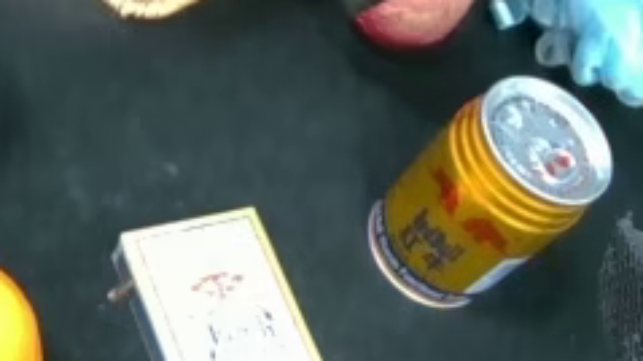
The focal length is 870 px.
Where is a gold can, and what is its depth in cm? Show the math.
Pixel: (504, 181)
Edges: (397, 287), (580, 104)
Apparent size = √((580 - 397)² + (287 - 104)²) = 259 px
Actual size ≈ 10.7 cm
Distance = focal length × actual size / apparent size = 870 × 10.7 / 259 = 35.9 cm
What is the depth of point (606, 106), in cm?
50.0
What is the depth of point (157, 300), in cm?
33.7
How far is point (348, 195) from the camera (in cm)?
41.2
